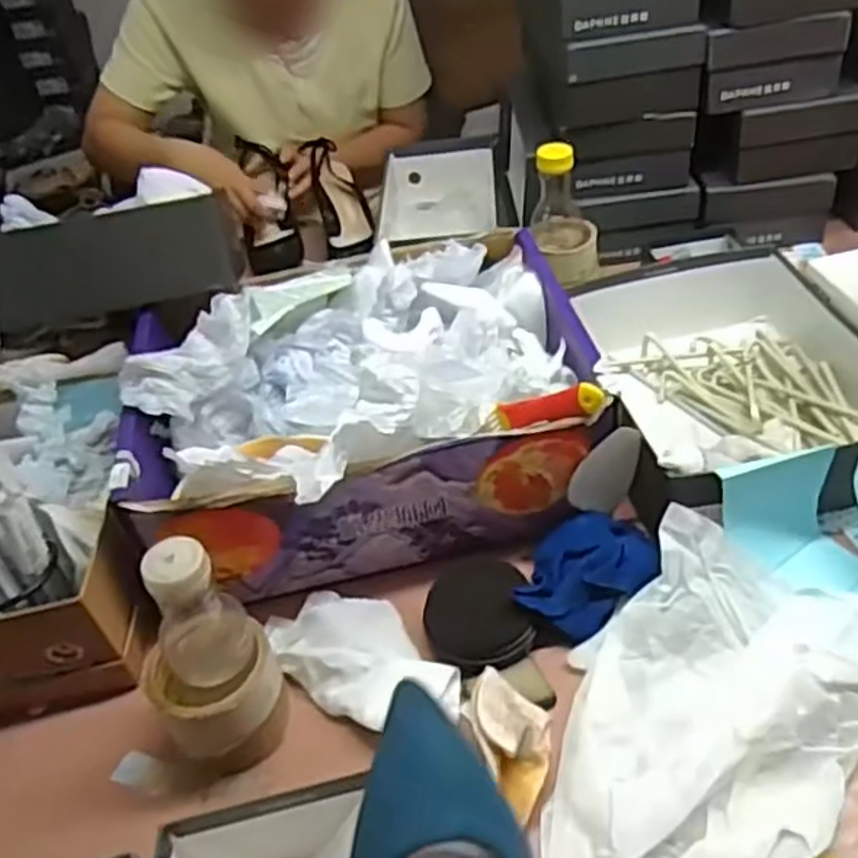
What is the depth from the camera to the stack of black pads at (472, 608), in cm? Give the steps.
Edge pixels: (474, 556), (474, 676)
Real size across the line of sight ≈ 9.4 cm
Apparent size = 676 - 556 = 120 px
Focal length ≈ 850 px
Depth = focal length · real size / apparent size = 850 · 9.4 / 120 = 66.6 cm
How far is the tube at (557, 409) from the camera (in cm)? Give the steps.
Edge pixels: (494, 415), (606, 397)
Real size across the line of sight ≈ 8.9 cm
Apparent size = √((606 - 494)² + (415 - 397)²) = 113 px
Depth = focal length · real size / apparent size = 850 · 8.9 / 113 = 66.9 cm
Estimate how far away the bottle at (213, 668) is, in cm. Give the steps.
Edge pixels: (150, 546), (258, 763)
Real size across the line of sight ≈ 16.7 cm
Apparent size = √((258 - 150)² + (763 - 546)²) = 242 px
Depth = focal length · real size / apparent size = 850 · 16.7 / 242 = 58.7 cm
